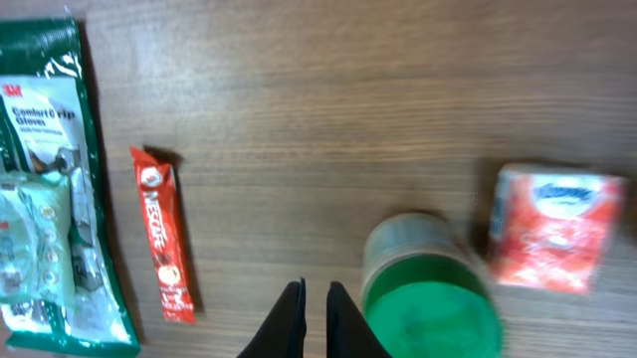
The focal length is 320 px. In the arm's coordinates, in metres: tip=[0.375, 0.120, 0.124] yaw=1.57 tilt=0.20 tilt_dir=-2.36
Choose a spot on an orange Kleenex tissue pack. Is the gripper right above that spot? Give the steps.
Orange Kleenex tissue pack: pixel (558, 203)
Going straight down, the gripper lands at: (344, 175)
Offset right in the picture ~ 0.121 m
Offset up in the picture ~ -0.002 m
Picture right, in the arm's axes = (cos(yaw), sin(yaw)) = (cos(1.57), sin(1.57)) = (0.001, 1.000)
Picture up, in the arm's axes = (-sin(yaw), cos(yaw)) = (-1.000, 0.001)
Move = offset right * picture right + offset up * picture up = 0.121 * (0.001, 1.000) + (-0.002) * (-1.000, 0.001) = (0.002, 0.121) m
New position = tip + move = (0.375, 0.120) + (0.002, 0.121) = (0.377, 0.241) m
Distance to move = sqrt(0.002**2 + 0.121**2) = 0.121 m
Lined up (within 0.02 m)? 0.121 >= 0.02, so no
